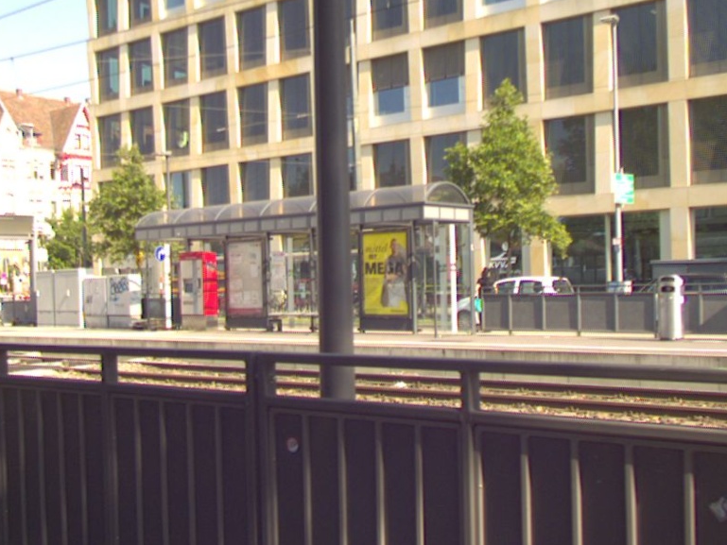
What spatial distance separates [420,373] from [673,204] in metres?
22.8

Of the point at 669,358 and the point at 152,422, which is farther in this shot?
the point at 152,422

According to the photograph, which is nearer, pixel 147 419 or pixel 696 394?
pixel 147 419

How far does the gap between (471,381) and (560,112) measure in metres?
25.7

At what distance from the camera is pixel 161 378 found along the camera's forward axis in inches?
593

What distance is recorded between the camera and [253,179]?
4686 cm

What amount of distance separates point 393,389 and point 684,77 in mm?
26161

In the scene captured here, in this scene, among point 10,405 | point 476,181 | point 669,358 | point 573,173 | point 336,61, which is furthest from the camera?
point 573,173

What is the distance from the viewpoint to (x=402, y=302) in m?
20.2

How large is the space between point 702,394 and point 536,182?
64.7ft

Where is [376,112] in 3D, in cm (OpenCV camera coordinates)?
(52, -701, 4312)

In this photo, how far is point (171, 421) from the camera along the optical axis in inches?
289

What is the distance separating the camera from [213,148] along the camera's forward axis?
4859 cm

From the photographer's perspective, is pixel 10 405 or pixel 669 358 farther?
pixel 10 405

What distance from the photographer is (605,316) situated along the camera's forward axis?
1788 cm

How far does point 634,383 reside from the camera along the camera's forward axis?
13.2 m

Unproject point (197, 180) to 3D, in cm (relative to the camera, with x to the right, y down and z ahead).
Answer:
(-877, -471, 4894)

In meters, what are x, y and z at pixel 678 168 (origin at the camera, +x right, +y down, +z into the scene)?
(11.09, -3.60, 35.09)

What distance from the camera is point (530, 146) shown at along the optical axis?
31188 mm

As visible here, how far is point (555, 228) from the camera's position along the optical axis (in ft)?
102

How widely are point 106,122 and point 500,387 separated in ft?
146

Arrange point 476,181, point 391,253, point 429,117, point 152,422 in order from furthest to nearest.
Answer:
1. point 429,117
2. point 476,181
3. point 391,253
4. point 152,422

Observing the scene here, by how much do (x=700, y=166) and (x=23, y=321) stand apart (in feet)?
78.8
